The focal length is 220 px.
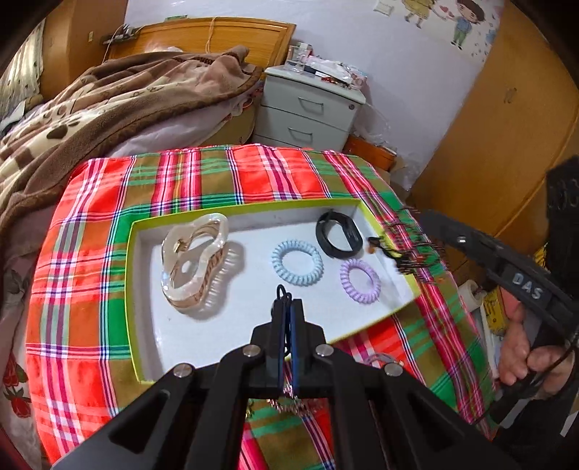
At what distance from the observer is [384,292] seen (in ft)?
0.795

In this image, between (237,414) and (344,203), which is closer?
(237,414)

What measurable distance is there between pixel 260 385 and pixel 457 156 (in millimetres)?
1346

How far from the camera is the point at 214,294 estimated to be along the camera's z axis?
192 mm

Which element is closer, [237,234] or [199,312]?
[199,312]

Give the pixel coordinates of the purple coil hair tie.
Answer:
[360,280]

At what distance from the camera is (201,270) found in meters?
0.167

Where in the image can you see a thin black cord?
(281, 291)

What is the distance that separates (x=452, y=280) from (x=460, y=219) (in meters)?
0.768

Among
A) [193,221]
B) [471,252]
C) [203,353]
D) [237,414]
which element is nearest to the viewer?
[237,414]

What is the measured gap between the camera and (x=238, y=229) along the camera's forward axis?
24.3cm

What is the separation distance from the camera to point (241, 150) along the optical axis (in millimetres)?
335

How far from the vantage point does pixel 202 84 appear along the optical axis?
1.976ft

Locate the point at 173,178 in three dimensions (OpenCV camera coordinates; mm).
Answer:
(-156, -96, 268)

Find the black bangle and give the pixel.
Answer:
[338,235]

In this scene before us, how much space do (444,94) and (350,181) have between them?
1.220 m

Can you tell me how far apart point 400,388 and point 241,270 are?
181 millimetres

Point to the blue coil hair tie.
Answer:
(298, 262)

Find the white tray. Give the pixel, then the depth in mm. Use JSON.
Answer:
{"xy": [253, 231], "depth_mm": 247}

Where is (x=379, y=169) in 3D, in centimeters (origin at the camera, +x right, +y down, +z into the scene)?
(51.0, -43.3, 109.5)

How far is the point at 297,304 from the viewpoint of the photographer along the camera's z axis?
11.5 cm

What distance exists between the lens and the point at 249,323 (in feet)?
0.608
